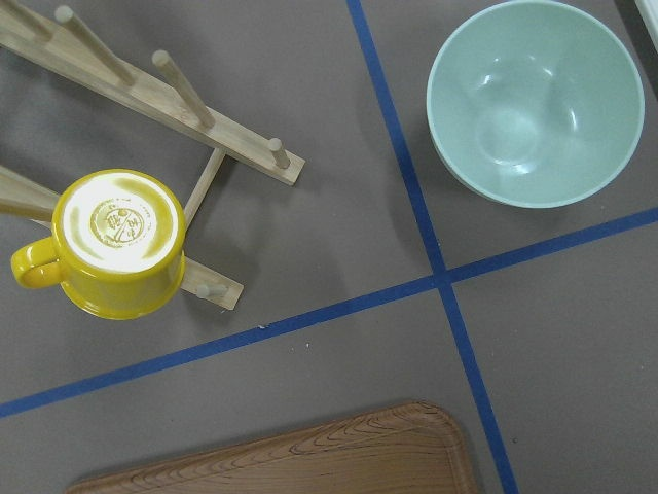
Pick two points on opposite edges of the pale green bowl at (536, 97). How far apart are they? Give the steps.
Actual size ≈ 13.2 cm
Edge pixels: (427, 103), (644, 103)
Apparent size = 644 - 427 = 217 px
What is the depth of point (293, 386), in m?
0.346
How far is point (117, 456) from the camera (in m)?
0.348
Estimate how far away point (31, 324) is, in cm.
35.8
